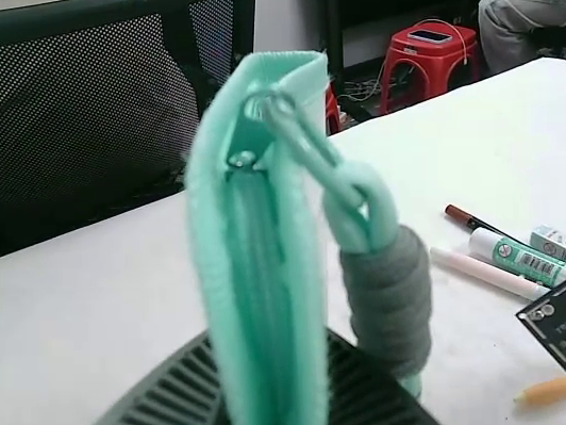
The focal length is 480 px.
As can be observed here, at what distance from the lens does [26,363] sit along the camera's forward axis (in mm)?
270

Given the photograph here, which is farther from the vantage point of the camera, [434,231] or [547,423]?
[434,231]

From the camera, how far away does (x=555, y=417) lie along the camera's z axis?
0.768ft

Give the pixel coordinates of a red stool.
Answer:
[435,44]

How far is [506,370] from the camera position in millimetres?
252

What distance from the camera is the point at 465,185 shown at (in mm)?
351

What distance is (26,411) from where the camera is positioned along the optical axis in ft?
0.83

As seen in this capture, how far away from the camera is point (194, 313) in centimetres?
28.7

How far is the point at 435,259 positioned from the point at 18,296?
0.26 metres

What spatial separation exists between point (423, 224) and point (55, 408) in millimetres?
244

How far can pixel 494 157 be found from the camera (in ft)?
1.22

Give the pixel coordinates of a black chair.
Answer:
(83, 82)

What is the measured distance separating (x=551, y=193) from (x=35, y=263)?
35.5 cm

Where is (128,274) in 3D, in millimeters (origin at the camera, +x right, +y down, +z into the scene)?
(-99, 39, 309)

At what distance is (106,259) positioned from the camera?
1.045ft

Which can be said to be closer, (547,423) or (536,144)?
(547,423)

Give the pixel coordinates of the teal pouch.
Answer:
(261, 263)

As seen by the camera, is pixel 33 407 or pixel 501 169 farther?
pixel 501 169

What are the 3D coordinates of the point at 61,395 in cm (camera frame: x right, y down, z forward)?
(-11.7, 9.7, 25.7)

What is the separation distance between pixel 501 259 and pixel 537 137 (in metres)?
0.15
